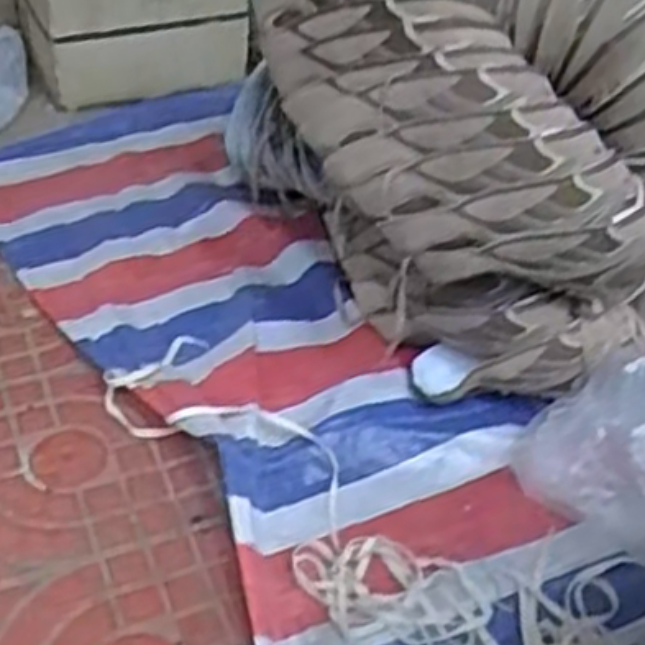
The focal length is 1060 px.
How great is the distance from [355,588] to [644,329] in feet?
1.289

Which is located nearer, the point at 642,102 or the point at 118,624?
the point at 118,624

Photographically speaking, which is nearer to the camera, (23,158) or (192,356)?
(192,356)

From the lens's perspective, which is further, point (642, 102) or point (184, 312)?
point (184, 312)

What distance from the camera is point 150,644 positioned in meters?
0.891

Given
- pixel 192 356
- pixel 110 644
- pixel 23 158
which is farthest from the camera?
pixel 23 158

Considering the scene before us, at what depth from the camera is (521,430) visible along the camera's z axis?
103.6cm

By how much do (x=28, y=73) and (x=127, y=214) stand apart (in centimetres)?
39.6

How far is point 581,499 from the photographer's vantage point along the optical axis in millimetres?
886

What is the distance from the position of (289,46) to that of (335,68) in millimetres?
53

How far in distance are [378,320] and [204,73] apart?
1.705 ft

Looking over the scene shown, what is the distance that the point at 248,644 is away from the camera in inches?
35.22

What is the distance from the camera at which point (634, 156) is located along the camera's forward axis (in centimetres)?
101.1

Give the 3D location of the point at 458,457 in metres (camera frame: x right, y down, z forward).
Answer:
(0.132, 0.129, 1.032)

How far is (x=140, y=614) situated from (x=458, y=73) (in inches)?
21.44

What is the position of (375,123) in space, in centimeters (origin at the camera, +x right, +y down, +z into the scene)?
(4.9, -18.4, 96.6)

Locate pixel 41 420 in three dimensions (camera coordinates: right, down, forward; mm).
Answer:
(-283, 99, 1072)

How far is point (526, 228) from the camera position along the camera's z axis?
939mm

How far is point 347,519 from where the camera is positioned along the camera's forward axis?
1.010 meters

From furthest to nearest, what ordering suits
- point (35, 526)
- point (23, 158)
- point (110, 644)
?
point (23, 158), point (35, 526), point (110, 644)

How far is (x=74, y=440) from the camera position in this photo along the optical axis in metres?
1.053

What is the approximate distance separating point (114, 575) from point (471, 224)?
442 mm

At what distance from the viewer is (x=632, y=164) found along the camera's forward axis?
1.011 meters
